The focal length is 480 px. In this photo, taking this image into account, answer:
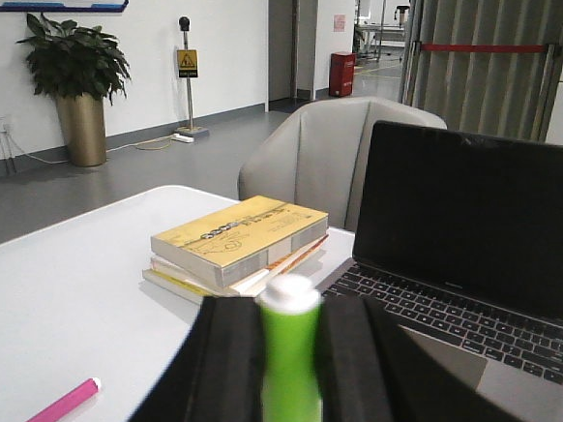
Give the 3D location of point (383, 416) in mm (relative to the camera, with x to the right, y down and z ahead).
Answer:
(17, 33, 78)

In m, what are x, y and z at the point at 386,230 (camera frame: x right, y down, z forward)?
(0.151, 0.028, 0.684)

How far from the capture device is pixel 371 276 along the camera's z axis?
0.676 metres

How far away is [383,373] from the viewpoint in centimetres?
8.7

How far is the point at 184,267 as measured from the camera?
62.1 centimetres

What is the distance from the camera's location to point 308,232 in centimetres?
68.6

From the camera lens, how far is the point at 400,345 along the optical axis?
0.299 ft

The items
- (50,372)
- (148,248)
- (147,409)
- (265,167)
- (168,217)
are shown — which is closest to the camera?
(147,409)

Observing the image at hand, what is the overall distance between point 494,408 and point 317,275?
24.69 inches

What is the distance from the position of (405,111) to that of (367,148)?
0.118 meters

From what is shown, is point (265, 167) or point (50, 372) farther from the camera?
point (265, 167)

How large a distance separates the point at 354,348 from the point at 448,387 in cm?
2.0

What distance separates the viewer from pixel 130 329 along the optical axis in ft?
1.868

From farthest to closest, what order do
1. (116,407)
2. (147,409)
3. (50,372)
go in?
(50,372), (116,407), (147,409)

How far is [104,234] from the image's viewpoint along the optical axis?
809mm

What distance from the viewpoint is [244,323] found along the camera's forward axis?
0.099 meters

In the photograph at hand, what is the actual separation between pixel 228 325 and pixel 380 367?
0.102 feet

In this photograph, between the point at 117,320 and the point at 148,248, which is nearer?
the point at 117,320

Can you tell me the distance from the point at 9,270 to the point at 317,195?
674 mm

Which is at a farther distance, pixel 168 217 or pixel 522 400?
pixel 168 217

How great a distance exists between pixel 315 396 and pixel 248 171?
102.3cm

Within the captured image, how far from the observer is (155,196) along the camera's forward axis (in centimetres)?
98.0

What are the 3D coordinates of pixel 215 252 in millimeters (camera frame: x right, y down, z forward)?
(-84, 52, 604)
